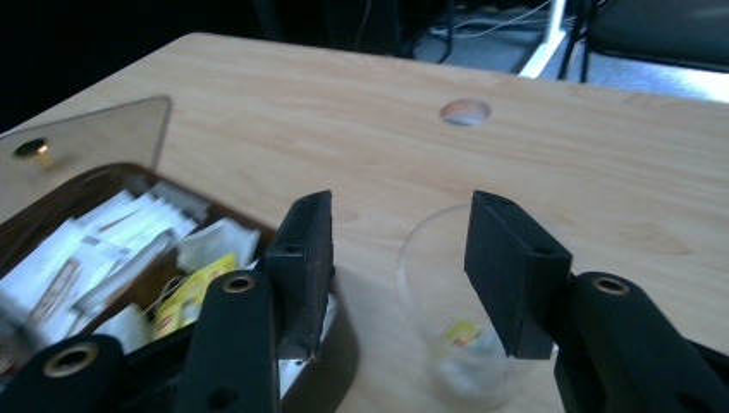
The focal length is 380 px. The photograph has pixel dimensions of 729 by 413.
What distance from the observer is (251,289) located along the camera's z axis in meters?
0.068

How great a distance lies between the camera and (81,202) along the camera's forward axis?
11.34 inches

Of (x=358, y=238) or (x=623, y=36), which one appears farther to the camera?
(x=623, y=36)

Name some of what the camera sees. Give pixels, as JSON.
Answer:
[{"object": "clear cup", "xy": [451, 305]}]

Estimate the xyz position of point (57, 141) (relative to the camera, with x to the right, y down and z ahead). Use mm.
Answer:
(-381, -80, 461)

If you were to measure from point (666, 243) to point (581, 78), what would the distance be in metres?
1.058

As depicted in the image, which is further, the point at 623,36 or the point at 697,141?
the point at 623,36

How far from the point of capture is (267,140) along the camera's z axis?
15.45 inches

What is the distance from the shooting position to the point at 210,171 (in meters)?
0.370

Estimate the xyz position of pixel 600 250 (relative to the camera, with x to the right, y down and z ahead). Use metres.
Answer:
(0.156, 0.029, 0.245)

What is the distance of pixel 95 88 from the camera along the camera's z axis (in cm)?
56.0

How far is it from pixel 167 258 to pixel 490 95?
33.4 centimetres

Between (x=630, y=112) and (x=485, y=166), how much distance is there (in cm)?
14.9

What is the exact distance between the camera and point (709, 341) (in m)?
0.198

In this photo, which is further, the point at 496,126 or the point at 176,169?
the point at 176,169

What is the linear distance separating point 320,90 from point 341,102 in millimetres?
43

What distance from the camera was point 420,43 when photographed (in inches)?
72.74

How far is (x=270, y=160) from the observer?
1.202 ft
